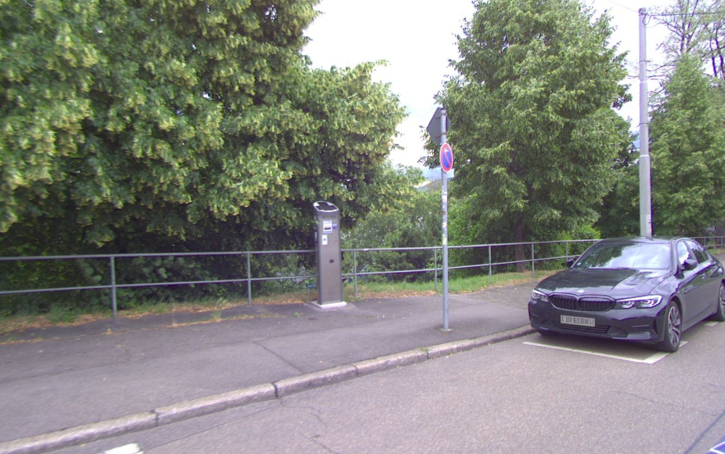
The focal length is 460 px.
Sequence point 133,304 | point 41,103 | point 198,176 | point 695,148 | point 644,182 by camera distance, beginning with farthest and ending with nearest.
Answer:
point 695,148
point 644,182
point 198,176
point 133,304
point 41,103

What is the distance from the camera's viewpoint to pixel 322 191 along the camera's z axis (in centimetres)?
810

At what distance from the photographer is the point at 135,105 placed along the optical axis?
6.29 m

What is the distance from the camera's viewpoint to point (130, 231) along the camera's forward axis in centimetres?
833

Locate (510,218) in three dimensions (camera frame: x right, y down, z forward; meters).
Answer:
(4.82, -0.28, 15.11)

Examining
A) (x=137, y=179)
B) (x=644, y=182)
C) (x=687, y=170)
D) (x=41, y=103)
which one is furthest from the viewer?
(x=687, y=170)

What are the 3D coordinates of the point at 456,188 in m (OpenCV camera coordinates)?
(2.69, -1.04, 13.17)

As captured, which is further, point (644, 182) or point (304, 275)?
point (644, 182)

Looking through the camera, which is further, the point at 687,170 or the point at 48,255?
the point at 687,170

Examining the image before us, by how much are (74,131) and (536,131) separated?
9.66 m

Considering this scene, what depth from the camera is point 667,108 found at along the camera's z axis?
23.4 meters

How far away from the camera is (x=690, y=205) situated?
21.8 meters

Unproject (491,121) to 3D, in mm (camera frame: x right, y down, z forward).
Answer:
(3257, -2544, 11632)

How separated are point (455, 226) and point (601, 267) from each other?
10439mm

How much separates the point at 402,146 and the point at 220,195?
3272mm

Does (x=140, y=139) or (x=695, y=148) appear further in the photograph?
(x=695, y=148)

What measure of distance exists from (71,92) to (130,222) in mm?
2463

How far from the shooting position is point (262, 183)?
22.3 ft

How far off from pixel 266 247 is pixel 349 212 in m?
1.93

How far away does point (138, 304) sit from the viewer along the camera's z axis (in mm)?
7472

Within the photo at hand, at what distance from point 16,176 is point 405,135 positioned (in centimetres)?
598

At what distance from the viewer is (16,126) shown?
5.15 metres

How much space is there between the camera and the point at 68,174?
22.0ft
